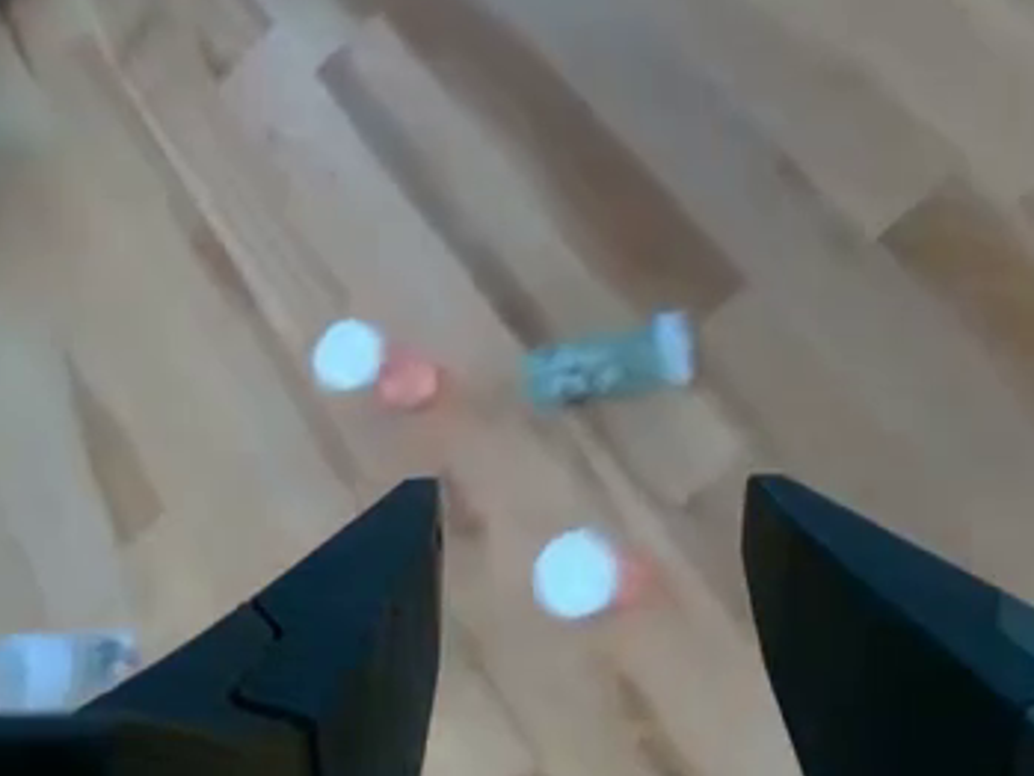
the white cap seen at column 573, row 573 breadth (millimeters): 28
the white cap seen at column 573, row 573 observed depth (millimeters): 313
